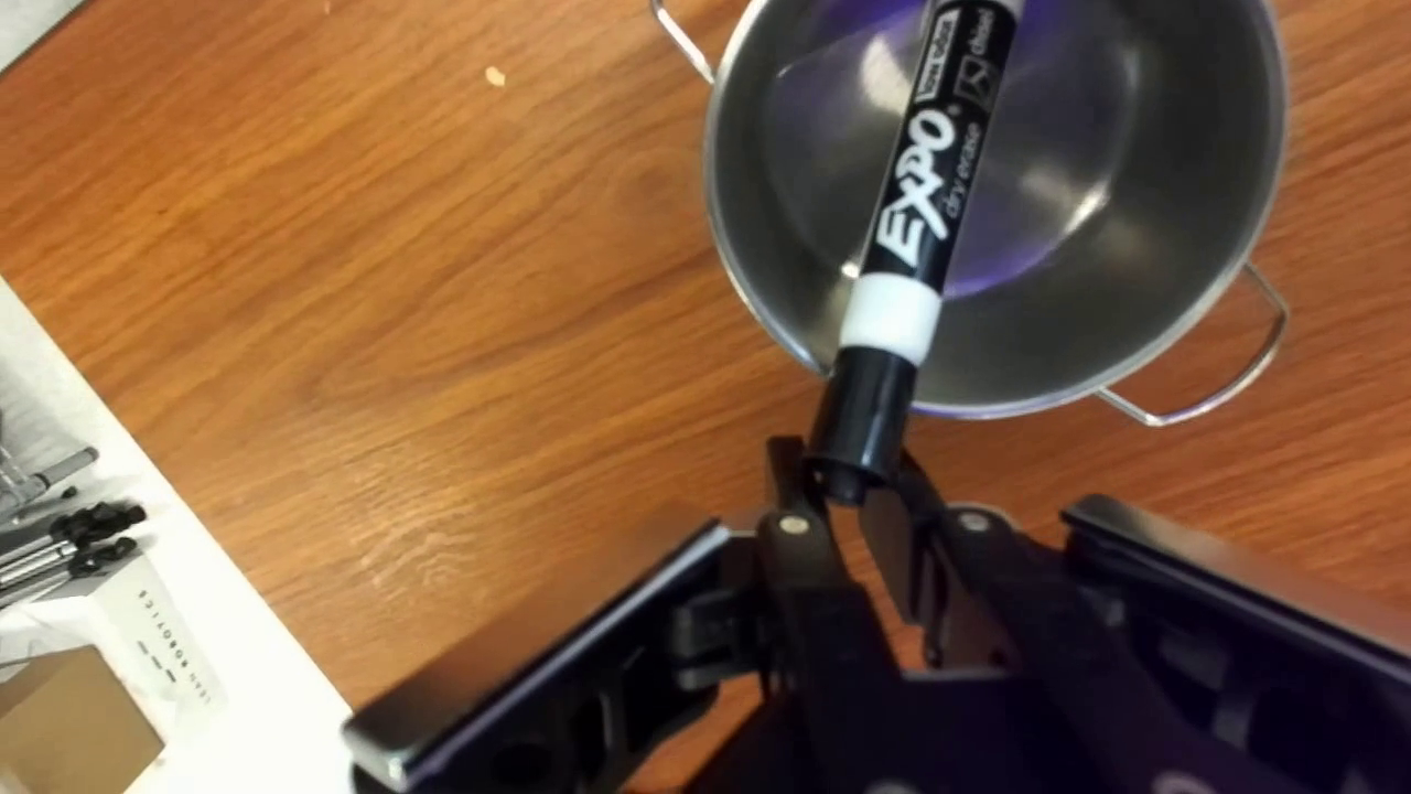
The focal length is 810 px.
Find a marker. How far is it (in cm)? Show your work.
Position in the image: (894, 304)
Edge pixels: (870, 234), (952, 257)
Span in the image = √((952 - 870)² + (257 - 234)²) = 85 px
Actual span ≈ 1.6 cm
Distance from the camera = focal length · actual span / span in the image = 810 · 1.6 / 85 = 15.2 cm
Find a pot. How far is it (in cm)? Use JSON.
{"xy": [1133, 150], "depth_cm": 19.0}
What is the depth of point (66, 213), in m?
0.264
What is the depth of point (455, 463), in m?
0.273
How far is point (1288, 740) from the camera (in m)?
0.100
